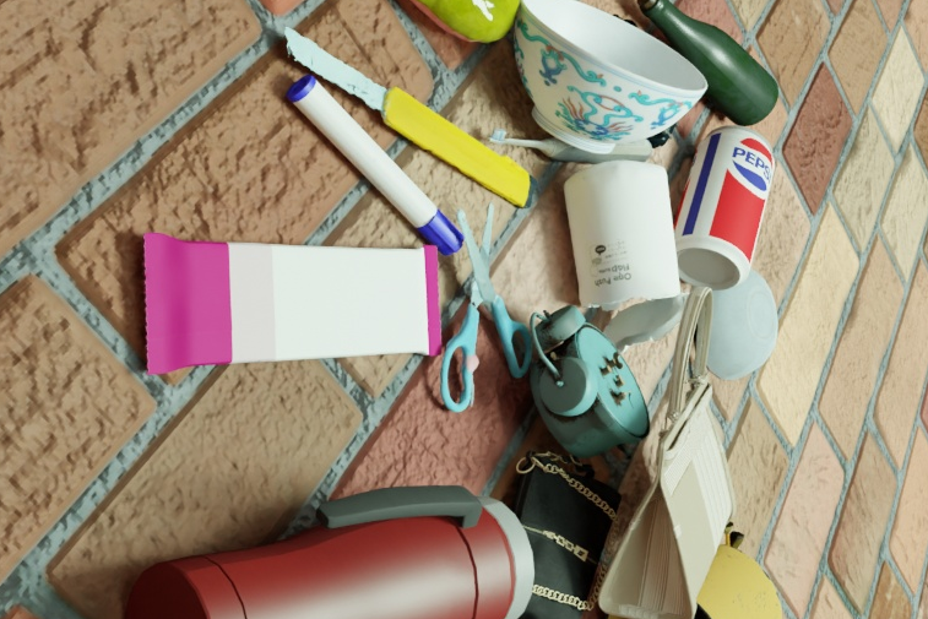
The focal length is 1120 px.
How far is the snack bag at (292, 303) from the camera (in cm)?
62.1
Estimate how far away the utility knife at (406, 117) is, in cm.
71.3
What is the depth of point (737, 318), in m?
0.959
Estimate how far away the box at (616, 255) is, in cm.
82.4
